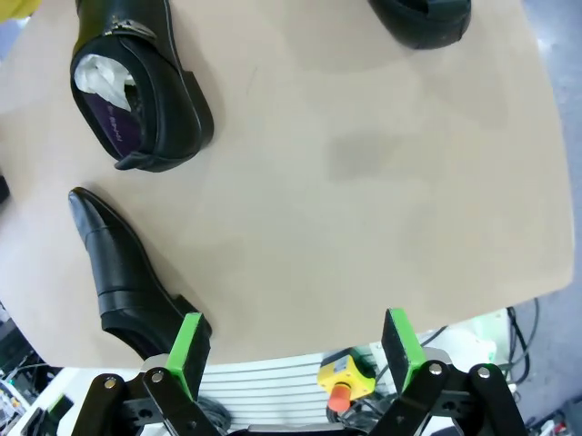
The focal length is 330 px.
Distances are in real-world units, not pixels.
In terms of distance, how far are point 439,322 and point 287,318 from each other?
0.18 m

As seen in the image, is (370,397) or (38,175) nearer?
(38,175)

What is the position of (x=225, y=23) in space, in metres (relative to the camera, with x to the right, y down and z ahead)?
(-0.060, -0.179, 0.252)

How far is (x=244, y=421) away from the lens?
76.9 cm

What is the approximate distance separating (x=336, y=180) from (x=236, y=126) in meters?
0.10

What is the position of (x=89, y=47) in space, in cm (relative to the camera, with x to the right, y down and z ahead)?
(-15.6, -13.6, 19.4)

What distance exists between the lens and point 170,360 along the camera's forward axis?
10.0cm

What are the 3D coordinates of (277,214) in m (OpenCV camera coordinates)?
(-0.014, -0.009, 0.323)

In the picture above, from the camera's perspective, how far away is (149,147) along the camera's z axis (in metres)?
0.23

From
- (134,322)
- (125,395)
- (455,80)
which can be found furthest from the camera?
(134,322)

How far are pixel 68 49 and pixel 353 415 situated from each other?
31.33 inches

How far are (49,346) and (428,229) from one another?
35.02 inches

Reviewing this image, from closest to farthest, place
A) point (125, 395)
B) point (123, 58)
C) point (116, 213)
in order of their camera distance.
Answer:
point (125, 395), point (123, 58), point (116, 213)

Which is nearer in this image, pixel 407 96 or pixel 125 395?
pixel 125 395

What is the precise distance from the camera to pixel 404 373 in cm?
9.9

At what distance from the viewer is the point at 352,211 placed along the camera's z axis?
302mm

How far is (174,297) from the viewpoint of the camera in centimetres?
41.2

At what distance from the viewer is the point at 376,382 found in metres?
0.55

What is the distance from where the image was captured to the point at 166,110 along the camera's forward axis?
0.23 m

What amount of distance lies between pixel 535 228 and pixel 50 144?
1.938 ft

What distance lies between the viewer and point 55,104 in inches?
13.01

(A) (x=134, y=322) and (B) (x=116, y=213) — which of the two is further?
(B) (x=116, y=213)

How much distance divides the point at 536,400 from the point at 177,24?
89.44 inches
